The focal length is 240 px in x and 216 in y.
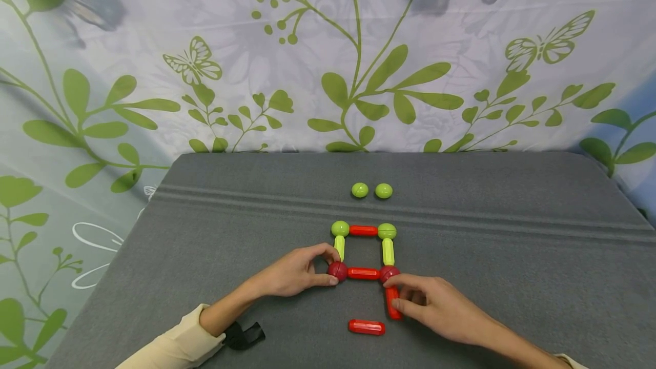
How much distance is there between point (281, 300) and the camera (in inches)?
15.75

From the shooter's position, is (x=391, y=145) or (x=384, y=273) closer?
(x=384, y=273)

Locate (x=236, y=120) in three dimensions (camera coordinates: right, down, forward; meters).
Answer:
(-0.203, -0.167, 0.559)

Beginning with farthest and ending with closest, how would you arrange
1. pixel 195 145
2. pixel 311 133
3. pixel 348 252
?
pixel 195 145 > pixel 311 133 > pixel 348 252

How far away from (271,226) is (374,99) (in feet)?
1.17

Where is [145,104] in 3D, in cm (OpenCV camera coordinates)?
(-40.6, -20.5, 54.7)

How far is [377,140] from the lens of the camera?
585 millimetres

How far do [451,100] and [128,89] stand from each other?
2.149 feet

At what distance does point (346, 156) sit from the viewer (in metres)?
0.60

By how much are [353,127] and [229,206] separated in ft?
1.12

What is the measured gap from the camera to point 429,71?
0.43 metres

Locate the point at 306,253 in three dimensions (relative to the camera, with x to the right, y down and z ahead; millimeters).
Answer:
(-27, 118, 374)

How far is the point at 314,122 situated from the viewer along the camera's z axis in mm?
556

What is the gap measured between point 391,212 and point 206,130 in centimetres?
50.1

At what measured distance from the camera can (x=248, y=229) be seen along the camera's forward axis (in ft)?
1.60

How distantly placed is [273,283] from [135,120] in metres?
0.55

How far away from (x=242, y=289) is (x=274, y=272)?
0.05 meters

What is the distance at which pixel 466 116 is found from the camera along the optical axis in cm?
50.1

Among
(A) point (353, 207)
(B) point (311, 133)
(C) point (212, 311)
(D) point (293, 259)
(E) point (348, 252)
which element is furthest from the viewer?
(B) point (311, 133)

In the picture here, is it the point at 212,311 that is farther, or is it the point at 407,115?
the point at 407,115

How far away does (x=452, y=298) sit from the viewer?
304 mm

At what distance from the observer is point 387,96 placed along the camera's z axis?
48.1 cm
